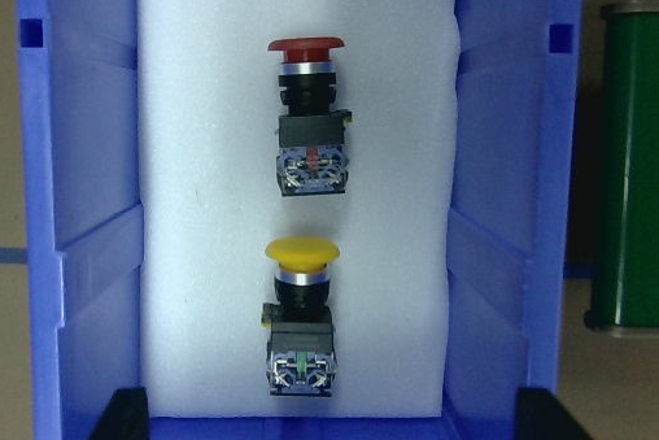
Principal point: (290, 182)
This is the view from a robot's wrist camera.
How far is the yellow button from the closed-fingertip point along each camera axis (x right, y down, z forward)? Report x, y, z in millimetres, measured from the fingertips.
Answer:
[-7, -21, 147]
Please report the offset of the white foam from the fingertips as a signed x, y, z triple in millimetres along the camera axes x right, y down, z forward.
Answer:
[-53, -151, 158]
